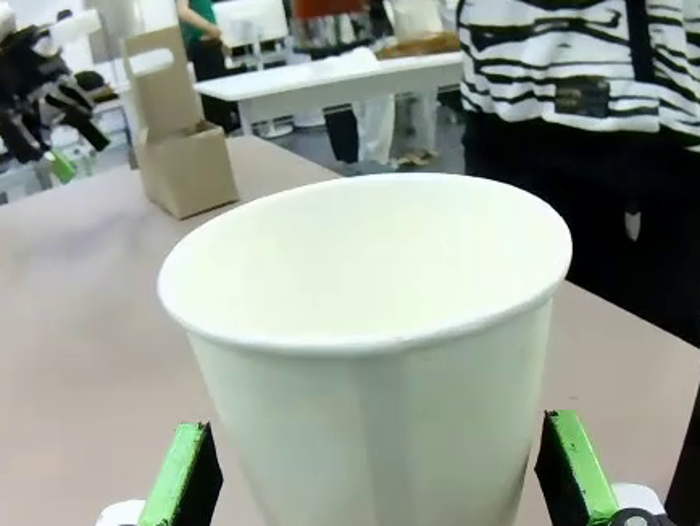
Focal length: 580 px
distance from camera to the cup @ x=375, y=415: 10 cm
